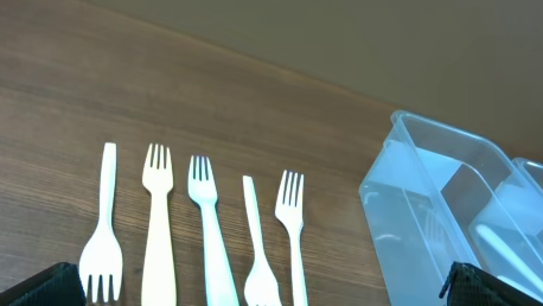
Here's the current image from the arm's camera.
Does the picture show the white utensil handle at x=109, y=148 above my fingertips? Yep.
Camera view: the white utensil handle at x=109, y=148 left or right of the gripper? I'm going with left.
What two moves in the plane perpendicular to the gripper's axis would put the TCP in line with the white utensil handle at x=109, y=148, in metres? Move 0.141 metres left and 0.080 metres down.
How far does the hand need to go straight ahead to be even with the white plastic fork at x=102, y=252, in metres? 0.130 metres forward.
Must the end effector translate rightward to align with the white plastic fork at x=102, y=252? nope
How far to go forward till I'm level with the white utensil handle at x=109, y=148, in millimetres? Looks like 234 millimetres.
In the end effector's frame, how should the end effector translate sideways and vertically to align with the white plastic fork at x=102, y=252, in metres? You'd move 0.111 metres left and 0.106 metres down.
